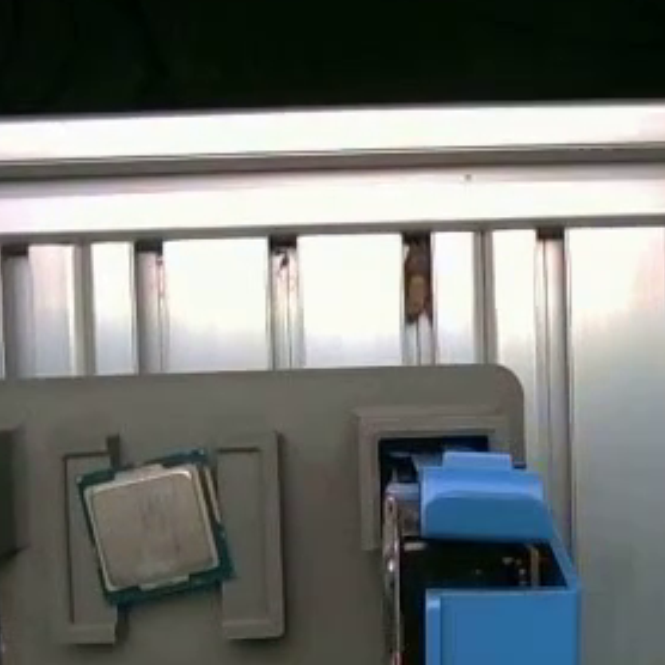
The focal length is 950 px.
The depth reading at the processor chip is 262 millimeters.
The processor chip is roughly 35 millimeters across.
